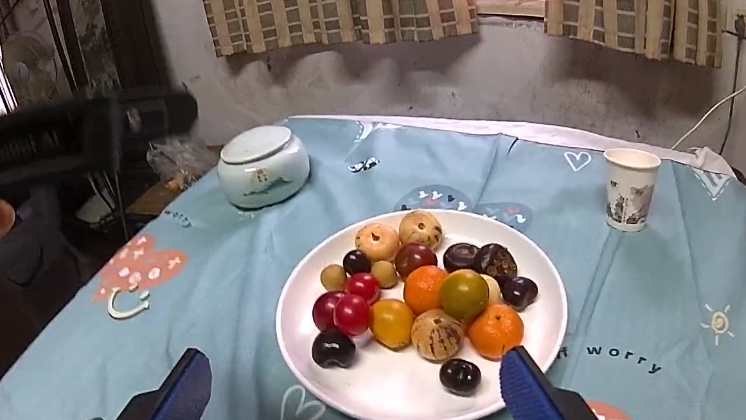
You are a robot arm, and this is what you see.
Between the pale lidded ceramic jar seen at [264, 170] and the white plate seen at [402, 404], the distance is 35.6 centimeters.
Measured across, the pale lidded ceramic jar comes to 13.3 centimeters.
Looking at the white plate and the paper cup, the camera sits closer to the white plate.
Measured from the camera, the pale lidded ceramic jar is 51.1 centimeters away.
